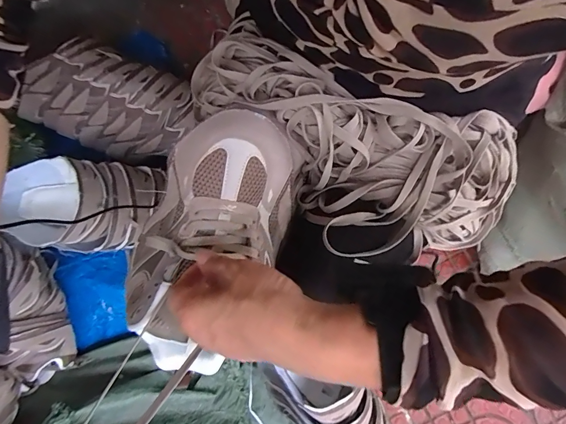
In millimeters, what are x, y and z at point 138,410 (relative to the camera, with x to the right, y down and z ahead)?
(-283, 389, 683)

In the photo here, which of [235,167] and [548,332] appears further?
[235,167]

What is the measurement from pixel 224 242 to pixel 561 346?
0.240 meters

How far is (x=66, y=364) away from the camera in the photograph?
0.700m

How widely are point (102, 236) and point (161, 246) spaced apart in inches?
17.58

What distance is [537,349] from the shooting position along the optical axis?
0.506 ft

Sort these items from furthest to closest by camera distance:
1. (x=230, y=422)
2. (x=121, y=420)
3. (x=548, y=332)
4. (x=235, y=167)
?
(x=230, y=422)
(x=121, y=420)
(x=235, y=167)
(x=548, y=332)

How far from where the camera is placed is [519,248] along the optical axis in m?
0.683

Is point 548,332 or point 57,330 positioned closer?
point 548,332

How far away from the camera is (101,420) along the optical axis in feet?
2.106

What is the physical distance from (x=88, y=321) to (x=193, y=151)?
0.671 m

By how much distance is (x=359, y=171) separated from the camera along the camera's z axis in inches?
12.67

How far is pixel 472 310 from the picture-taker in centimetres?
17.2

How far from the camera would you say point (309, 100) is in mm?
290

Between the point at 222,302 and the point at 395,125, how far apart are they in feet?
0.681

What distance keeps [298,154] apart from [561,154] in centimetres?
50.9

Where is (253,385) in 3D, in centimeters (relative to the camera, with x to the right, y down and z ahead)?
(-6.3, 36.7, 73.9)

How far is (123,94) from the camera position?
71.1 centimetres

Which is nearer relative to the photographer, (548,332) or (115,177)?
(548,332)

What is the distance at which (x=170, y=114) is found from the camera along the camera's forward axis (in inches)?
28.45

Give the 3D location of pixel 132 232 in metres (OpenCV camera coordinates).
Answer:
(-0.297, 0.040, 0.690)

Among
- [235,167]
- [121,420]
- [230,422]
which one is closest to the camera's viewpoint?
[235,167]

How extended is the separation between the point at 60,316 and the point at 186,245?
1.968 feet
